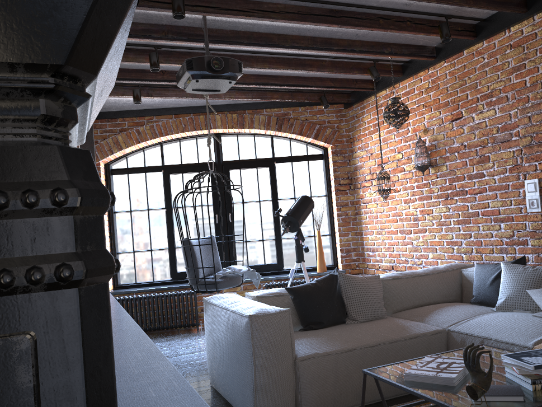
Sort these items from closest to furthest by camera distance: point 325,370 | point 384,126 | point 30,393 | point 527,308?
point 30,393
point 325,370
point 527,308
point 384,126

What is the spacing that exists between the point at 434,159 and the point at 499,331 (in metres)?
2.31

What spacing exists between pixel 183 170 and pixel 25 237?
250 inches

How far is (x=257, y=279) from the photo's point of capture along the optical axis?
5.04 m

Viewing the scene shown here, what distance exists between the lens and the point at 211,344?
3.34m

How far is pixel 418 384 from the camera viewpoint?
2.08m

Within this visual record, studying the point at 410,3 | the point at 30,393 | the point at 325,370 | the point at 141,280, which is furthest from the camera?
the point at 141,280

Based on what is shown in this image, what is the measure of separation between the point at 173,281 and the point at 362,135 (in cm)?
301

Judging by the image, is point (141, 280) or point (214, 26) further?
point (141, 280)

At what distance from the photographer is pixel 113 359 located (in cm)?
24

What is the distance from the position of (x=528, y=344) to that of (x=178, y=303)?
404cm

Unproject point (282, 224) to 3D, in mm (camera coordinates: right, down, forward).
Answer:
(124, 220, 5248)

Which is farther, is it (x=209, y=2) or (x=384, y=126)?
(x=384, y=126)

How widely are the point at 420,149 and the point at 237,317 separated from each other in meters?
2.88

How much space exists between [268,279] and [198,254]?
5.34 ft

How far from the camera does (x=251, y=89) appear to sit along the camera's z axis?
5698 mm

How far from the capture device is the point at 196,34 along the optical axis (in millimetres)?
3882

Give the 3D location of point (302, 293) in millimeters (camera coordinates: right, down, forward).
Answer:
(225, 636, 3492)

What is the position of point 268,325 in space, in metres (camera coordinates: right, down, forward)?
(-0.01, 0.68, 2.76)

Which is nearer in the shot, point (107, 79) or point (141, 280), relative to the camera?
point (107, 79)

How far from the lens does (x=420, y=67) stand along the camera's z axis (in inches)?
196

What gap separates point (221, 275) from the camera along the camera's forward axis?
4.64 m

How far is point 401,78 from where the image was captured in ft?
17.2
